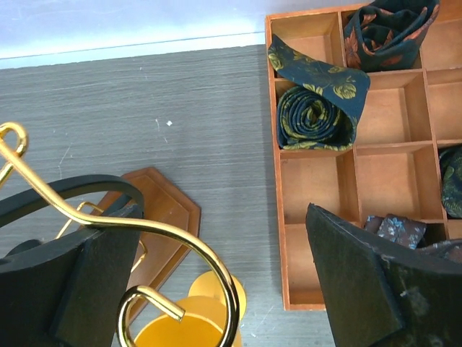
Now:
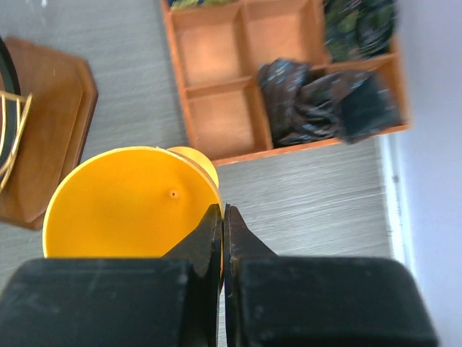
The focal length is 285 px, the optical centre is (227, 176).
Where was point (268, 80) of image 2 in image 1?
[379, 236]
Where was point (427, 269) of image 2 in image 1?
out of view
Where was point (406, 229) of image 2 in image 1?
out of view
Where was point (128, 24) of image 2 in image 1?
[237, 148]
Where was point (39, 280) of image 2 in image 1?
on the gripper
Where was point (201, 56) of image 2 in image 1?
[302, 185]
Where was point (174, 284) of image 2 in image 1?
on the gripper
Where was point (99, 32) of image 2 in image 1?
[210, 152]
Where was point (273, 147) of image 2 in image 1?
hidden
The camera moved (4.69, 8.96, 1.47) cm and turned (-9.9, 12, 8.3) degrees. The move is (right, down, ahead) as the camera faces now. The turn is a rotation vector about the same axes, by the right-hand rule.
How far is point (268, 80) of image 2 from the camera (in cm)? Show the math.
In image 1: (379, 236)
Lens distortion: small
With the camera's turn undone = (379, 236) rotated by (9.9, -12, -8.3) degrees = (310, 167)
Parallax in y = 167 − 80 = 87 px
Pixels from centre = 167 − 176 = -9 px
Depth = (focal length × move down − pixels from centre × move ahead) / parallax = (285 × 8.96 − (-9) × 1.47) / 87 = (2553.6 − (-13.23)) / 87 = 2566.83 / 87 = 29.5 cm
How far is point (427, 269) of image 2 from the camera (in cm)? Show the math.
In image 1: out of view, so can't triangulate
Depth by eye ≈ 40.9 cm
